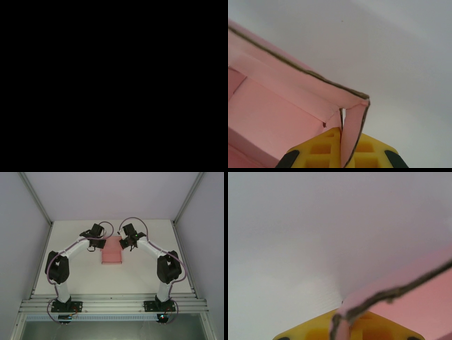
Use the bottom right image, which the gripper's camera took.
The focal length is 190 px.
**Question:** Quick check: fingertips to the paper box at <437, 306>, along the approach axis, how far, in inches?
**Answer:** About 3 inches

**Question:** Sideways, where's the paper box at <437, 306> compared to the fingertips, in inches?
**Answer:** Right: 4 inches

